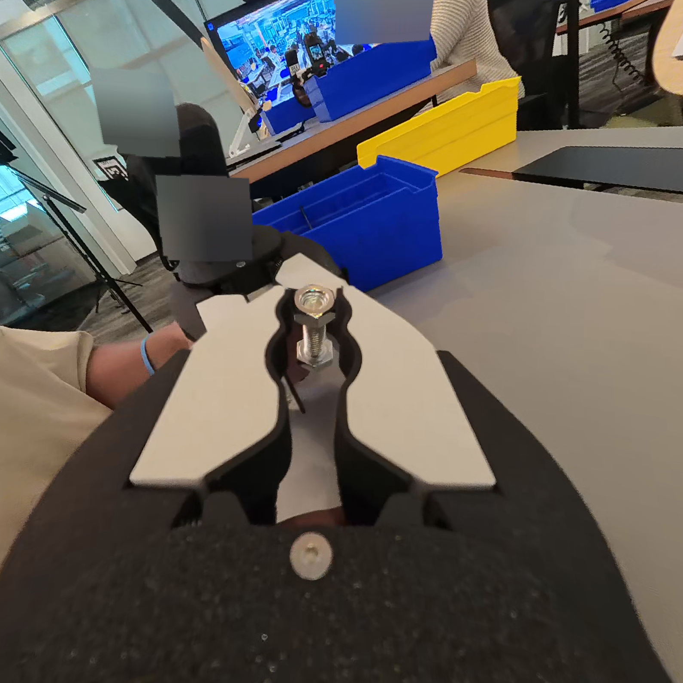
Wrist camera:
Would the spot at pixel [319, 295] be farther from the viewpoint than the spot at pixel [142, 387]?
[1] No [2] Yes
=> 2
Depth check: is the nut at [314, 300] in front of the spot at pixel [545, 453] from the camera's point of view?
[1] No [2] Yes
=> 1
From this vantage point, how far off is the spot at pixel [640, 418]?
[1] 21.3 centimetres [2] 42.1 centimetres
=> 1
